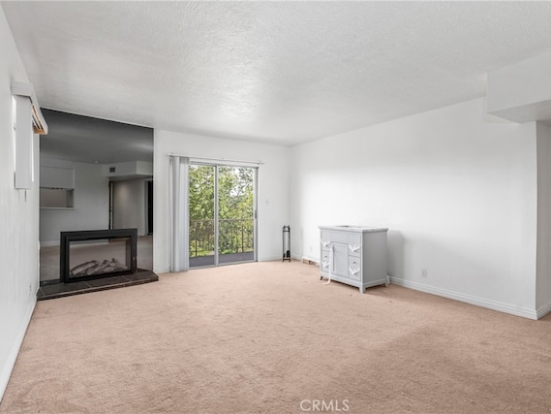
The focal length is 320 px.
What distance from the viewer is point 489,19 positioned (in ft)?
7.50

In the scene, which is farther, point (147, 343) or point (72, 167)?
point (72, 167)

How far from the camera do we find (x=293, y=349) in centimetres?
268

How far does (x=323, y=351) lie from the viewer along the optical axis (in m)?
2.63

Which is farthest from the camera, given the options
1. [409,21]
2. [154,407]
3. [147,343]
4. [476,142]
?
[476,142]

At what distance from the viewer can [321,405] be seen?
194cm

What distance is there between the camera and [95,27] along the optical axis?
2.36m

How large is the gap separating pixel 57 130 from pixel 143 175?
1338 millimetres

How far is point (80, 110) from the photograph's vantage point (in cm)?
438

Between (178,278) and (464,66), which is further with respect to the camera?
(178,278)

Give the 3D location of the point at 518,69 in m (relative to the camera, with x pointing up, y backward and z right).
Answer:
(1.25, -2.96, 2.22)

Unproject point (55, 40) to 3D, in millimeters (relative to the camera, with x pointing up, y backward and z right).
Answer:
(1306, -2536, -1725)

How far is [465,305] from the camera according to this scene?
3844mm

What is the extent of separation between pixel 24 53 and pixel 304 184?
15.9 ft

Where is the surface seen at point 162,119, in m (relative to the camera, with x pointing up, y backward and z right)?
(1.32, -4.89, -1.71)

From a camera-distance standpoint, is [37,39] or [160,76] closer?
[37,39]

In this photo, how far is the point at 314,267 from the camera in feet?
20.1

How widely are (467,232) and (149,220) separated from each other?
469 cm

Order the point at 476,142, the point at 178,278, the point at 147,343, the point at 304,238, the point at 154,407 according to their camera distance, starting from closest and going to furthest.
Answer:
1. the point at 154,407
2. the point at 147,343
3. the point at 476,142
4. the point at 178,278
5. the point at 304,238

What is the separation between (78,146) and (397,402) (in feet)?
15.9

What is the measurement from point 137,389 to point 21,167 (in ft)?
6.09

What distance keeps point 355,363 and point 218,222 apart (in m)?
4.25

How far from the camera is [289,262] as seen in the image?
21.7 ft
